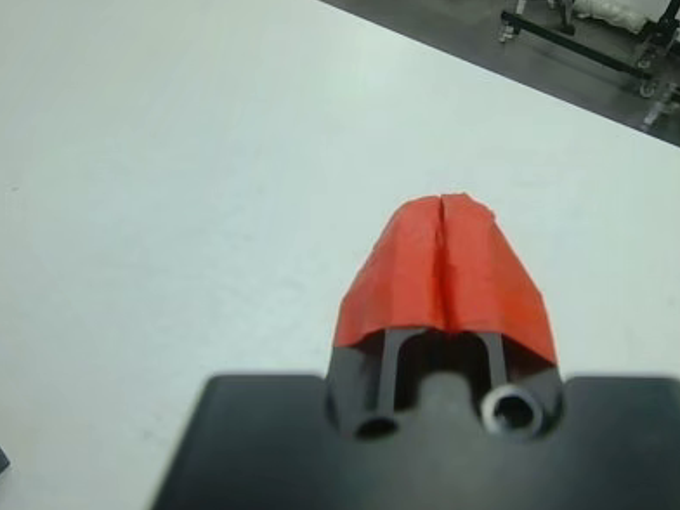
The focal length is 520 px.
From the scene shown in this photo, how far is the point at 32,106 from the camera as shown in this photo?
388mm

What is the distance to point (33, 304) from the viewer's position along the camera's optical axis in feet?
0.894

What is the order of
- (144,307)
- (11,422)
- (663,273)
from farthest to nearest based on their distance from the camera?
(663,273) > (144,307) > (11,422)

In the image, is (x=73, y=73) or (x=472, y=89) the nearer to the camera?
(x=73, y=73)

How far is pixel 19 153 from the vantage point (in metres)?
0.352

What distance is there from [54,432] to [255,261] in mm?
121

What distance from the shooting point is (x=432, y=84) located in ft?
1.626

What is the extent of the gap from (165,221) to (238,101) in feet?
0.484

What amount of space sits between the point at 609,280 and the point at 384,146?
19.6 cm

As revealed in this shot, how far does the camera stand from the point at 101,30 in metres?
0.481

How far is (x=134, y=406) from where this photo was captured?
239 millimetres

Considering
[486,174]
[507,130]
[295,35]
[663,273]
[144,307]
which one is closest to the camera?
[144,307]

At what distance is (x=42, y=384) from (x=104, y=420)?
0.033 m

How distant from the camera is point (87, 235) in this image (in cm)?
30.8

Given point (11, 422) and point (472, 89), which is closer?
point (11, 422)

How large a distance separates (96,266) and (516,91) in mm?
412

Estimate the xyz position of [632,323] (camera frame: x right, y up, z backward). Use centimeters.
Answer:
(18.0, -4.3, -29.4)

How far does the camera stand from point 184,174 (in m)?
0.353

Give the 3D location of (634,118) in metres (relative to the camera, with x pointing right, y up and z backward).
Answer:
(1.225, 0.576, -1.993)

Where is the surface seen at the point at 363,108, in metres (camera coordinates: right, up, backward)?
(0.020, 0.125, -0.445)

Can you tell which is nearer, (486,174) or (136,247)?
(136,247)

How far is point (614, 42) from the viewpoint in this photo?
2.557 m

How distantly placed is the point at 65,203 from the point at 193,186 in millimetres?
67
